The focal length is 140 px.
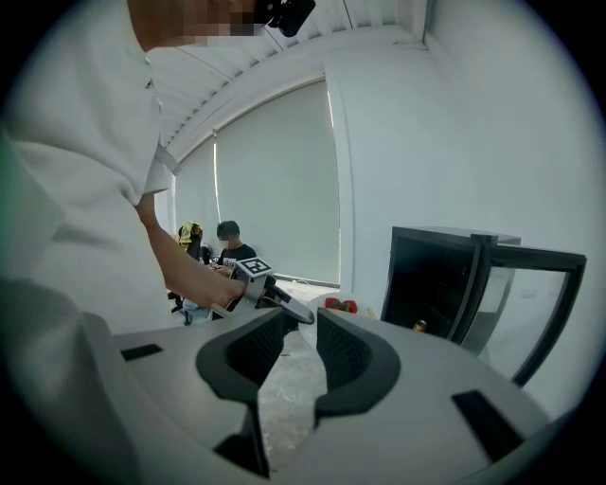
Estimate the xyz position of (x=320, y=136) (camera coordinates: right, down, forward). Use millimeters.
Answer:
(149, -890, 1072)

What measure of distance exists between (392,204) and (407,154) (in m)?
0.354

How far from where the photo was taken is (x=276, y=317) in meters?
0.095

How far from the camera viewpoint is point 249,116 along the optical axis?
4.449 feet

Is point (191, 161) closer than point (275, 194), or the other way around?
point (275, 194)

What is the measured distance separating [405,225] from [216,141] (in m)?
2.539

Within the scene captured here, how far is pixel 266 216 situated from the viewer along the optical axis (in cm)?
147.4

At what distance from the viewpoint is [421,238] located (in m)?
0.412

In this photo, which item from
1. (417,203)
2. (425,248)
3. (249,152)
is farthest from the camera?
(249,152)

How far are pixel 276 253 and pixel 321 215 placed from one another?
2.107 ft

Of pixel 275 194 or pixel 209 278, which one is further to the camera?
pixel 275 194

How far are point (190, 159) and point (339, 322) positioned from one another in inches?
128.07

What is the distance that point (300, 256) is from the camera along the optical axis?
1380mm

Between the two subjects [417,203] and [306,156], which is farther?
[306,156]

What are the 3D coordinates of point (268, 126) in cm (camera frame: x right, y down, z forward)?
(-37.1, -121.6, 127.1)

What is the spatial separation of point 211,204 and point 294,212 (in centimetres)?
140.4

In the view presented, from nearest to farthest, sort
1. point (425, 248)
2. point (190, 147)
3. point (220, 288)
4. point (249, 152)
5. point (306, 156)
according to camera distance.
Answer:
point (220, 288)
point (425, 248)
point (306, 156)
point (249, 152)
point (190, 147)

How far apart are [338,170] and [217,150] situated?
1.841m

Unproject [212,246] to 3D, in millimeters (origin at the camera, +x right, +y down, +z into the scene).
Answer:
(-1420, 104, 2026)

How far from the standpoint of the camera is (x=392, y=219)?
863mm

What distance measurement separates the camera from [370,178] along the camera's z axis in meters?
0.887

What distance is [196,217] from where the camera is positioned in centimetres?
214.1

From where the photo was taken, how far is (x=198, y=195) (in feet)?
6.640
